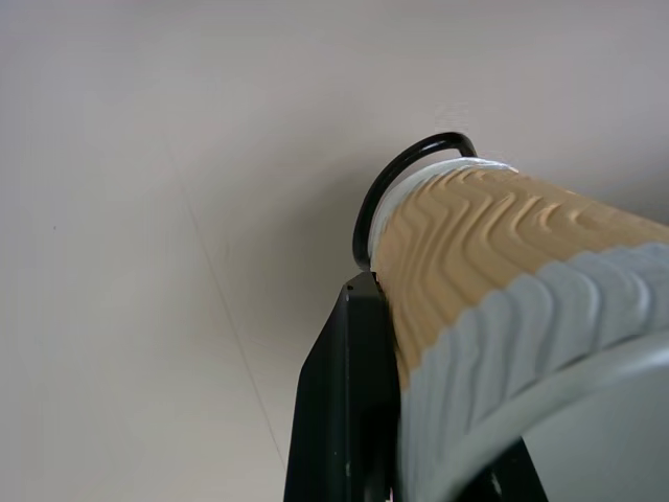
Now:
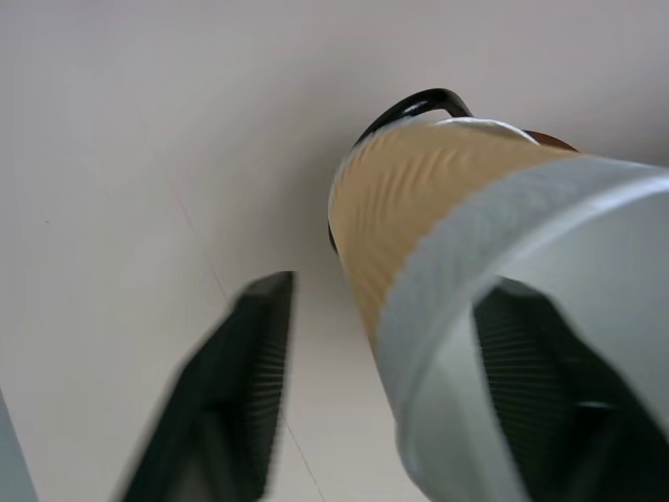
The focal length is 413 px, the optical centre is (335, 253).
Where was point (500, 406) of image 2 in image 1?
on the gripper
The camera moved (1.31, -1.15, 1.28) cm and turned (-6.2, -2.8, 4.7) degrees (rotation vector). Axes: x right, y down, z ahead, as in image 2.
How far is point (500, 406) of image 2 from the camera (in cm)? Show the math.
In image 1: it moves with the camera, so can't triangulate
Estimated depth ~ 8.3 cm
